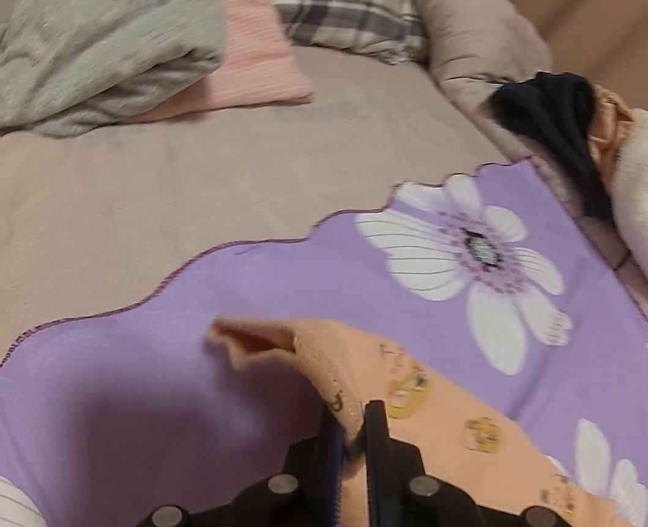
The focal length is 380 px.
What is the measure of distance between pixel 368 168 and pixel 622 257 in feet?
1.456

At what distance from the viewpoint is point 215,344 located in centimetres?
17.4

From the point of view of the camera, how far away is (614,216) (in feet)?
1.435

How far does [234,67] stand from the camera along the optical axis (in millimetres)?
307

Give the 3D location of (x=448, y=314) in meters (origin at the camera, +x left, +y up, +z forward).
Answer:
(-0.089, -0.036, 0.257)

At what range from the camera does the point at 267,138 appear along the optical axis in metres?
0.298

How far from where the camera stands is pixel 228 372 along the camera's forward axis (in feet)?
0.551

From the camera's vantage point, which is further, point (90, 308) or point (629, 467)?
point (629, 467)

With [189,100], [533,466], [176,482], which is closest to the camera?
[176,482]

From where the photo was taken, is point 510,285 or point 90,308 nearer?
point 90,308

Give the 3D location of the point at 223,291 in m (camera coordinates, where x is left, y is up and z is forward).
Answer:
(0.054, -0.014, 0.194)

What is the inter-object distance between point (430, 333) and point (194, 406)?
156 millimetres

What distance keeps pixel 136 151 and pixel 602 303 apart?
54.9 cm

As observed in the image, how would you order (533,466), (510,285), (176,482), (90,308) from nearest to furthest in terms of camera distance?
(176,482) → (90,308) → (533,466) → (510,285)

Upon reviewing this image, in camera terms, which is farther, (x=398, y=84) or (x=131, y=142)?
(x=398, y=84)

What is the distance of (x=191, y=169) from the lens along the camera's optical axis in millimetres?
241

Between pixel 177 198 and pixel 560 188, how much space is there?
540 millimetres

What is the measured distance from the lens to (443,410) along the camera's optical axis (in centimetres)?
19.0

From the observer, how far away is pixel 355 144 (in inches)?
13.78

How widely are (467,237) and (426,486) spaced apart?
29.6cm

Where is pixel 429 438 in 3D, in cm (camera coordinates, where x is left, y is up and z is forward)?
(-5.6, -9.2, 17.9)

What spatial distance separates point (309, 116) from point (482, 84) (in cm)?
38.7

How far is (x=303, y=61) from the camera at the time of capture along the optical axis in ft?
1.426
